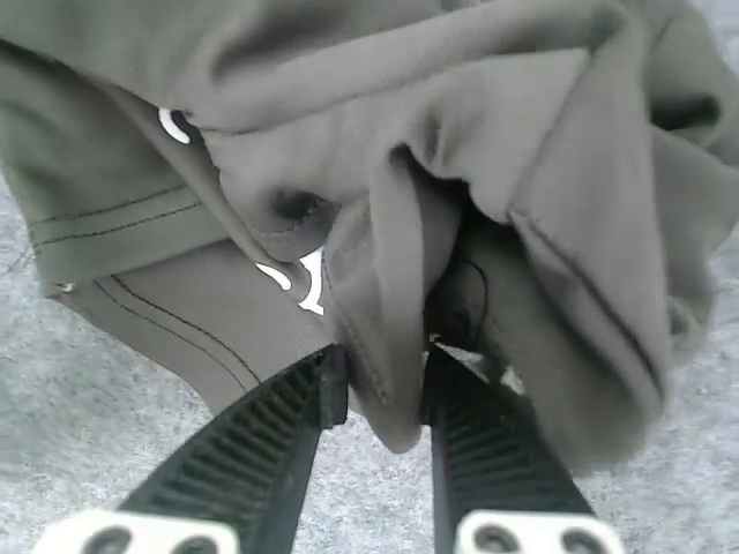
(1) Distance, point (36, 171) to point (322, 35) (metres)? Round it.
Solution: Around 0.09 m, point to point.
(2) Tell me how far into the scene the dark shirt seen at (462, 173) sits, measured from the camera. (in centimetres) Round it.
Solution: 9 cm, roughly.
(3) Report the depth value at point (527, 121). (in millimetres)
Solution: Somewhere near 88 mm.
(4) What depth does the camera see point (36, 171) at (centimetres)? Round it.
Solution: That's 15 cm.
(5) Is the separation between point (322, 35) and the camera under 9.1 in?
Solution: yes
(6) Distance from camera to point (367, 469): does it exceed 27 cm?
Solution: no
